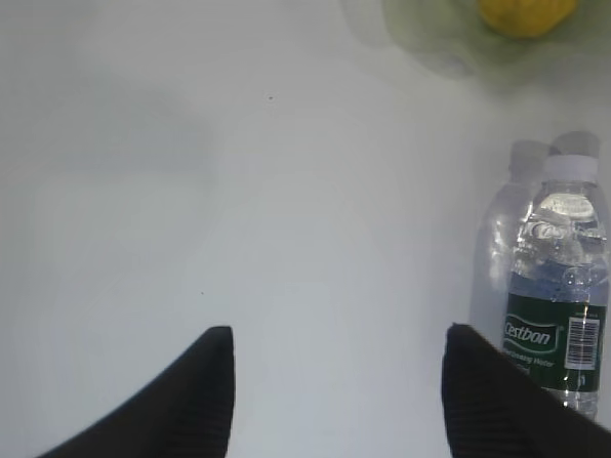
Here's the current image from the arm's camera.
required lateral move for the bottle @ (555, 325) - Right
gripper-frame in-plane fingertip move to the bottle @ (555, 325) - Right 13.6 cm; down 9.5 cm
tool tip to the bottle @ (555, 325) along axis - 17.1 cm
